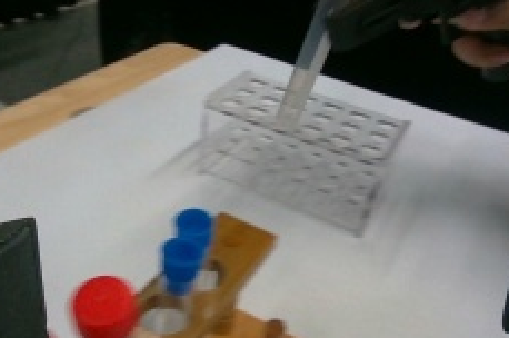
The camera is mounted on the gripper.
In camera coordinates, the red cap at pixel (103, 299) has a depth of 152mm.
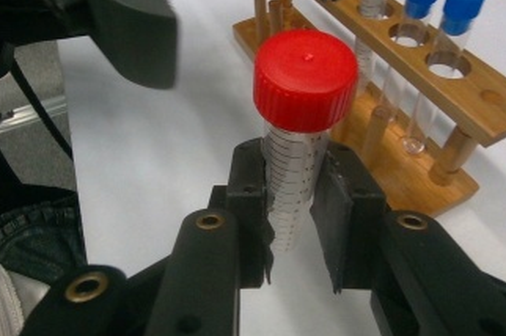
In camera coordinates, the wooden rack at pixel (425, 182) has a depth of 216mm.
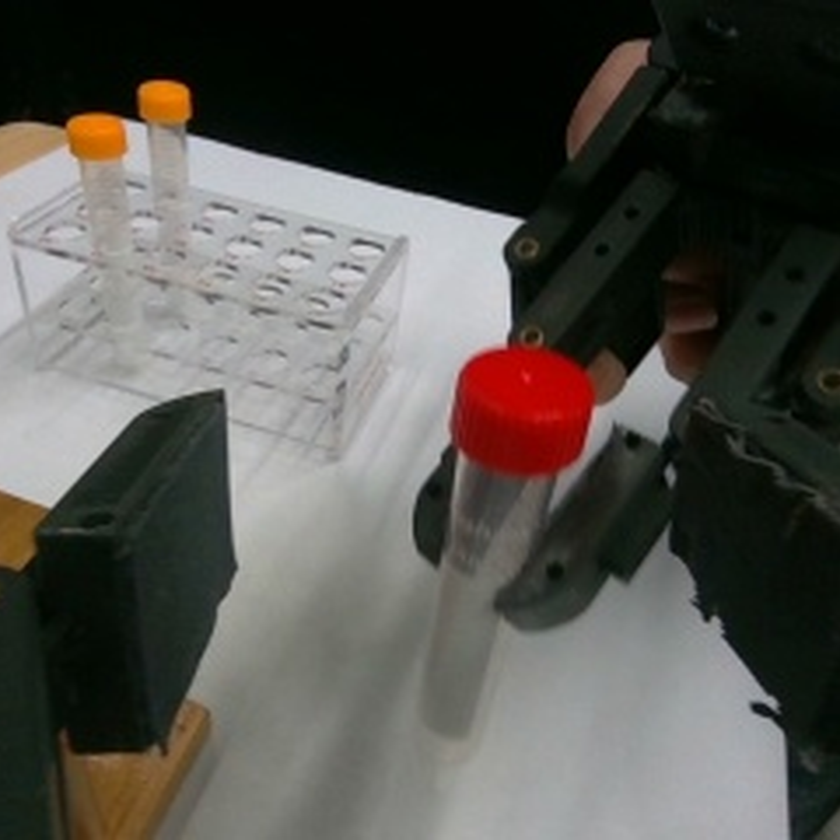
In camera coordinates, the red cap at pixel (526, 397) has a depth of 113mm.
